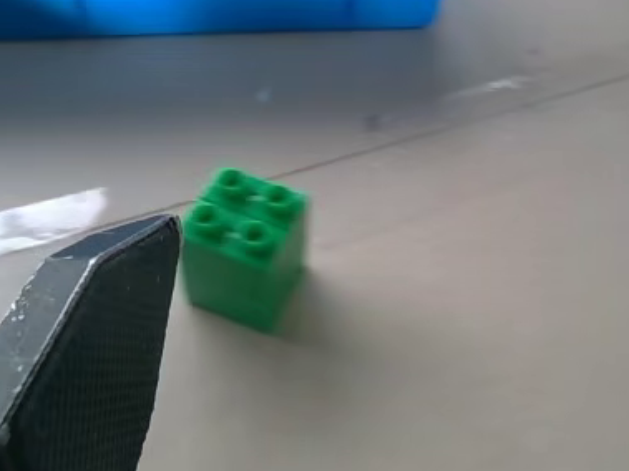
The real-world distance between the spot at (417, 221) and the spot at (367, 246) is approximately 2.2cm.
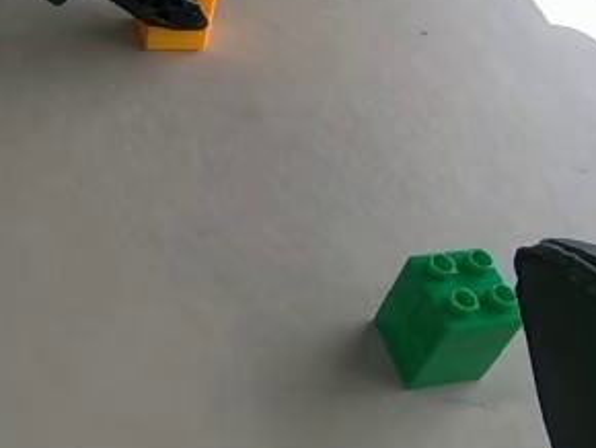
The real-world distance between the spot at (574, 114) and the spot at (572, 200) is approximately 6.5cm.
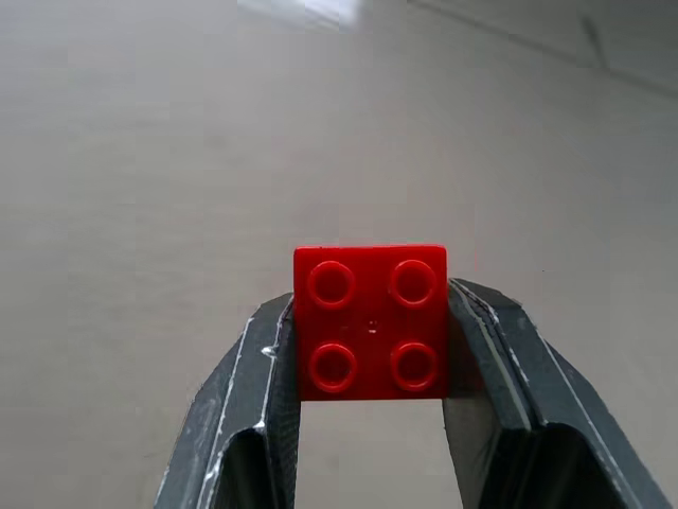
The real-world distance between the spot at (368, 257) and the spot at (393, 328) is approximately 1.5cm.
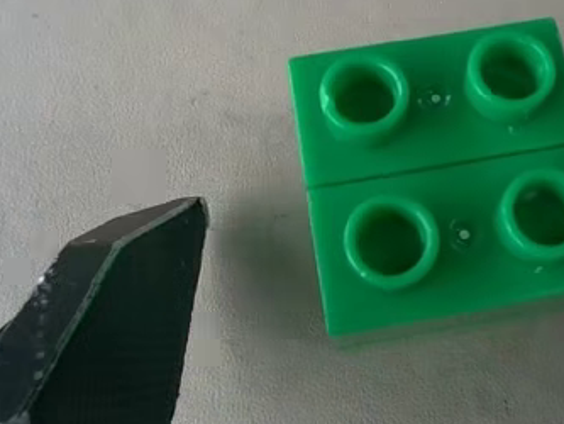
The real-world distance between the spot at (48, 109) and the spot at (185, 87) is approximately 2.4cm.
